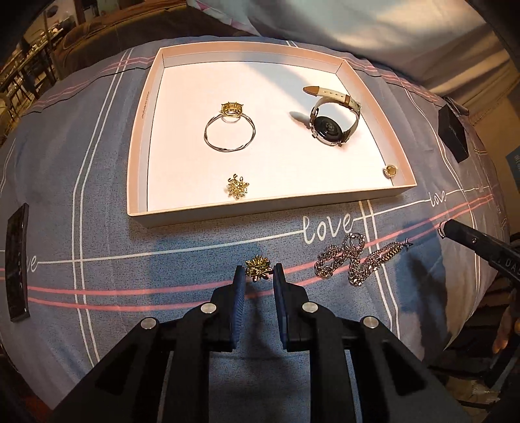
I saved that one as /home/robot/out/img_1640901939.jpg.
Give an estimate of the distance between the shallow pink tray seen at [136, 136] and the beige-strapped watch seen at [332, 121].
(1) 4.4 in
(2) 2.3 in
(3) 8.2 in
(3)
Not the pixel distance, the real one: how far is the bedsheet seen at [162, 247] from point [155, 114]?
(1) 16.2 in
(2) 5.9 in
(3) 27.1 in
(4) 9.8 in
(2)
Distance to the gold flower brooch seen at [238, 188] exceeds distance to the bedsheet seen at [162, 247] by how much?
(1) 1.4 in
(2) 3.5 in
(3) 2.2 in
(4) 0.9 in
(4)
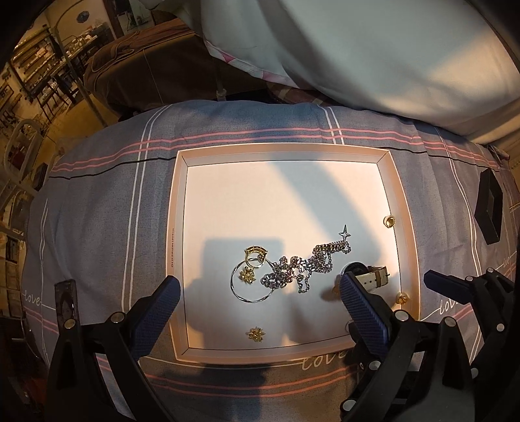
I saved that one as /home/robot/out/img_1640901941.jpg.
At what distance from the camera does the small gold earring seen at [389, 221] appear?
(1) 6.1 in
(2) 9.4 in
(2)
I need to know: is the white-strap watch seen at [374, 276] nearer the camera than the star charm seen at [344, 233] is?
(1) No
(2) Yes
(2)
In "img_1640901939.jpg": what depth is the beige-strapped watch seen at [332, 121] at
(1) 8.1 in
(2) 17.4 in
(1)
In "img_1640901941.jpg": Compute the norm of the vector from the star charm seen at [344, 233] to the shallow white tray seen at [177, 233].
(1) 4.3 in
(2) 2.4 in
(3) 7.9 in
(3)
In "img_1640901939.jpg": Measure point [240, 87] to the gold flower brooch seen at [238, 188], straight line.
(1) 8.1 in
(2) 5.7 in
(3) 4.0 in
(2)
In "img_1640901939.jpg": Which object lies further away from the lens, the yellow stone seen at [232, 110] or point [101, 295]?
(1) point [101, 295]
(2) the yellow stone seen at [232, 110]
(2)
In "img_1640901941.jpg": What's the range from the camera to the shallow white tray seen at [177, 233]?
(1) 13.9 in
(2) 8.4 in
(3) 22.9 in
(2)
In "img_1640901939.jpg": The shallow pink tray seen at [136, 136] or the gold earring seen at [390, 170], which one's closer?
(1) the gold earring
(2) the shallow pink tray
(2)
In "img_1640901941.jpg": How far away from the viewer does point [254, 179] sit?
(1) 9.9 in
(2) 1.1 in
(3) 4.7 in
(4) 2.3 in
(1)
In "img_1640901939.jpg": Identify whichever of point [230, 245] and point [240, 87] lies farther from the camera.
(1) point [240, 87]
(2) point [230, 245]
(1)
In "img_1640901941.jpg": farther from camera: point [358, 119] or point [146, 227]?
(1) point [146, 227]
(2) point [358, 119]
(2)
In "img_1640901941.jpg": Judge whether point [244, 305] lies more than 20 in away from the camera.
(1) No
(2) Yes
(1)
